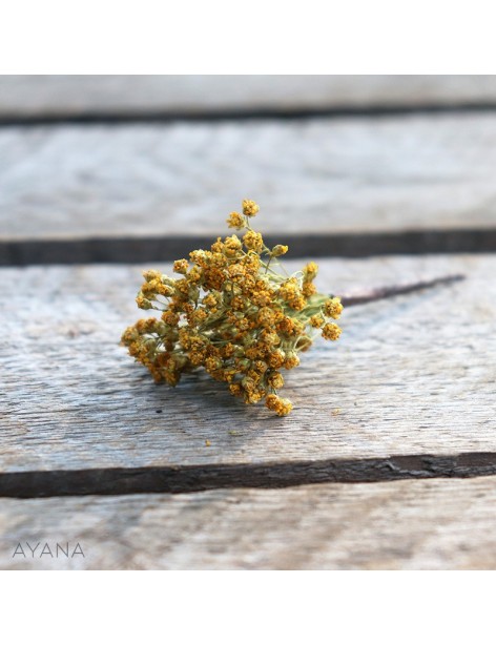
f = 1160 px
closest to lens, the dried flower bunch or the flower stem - the dried flower bunch
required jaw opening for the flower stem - 2 millimeters
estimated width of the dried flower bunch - 43 millimeters
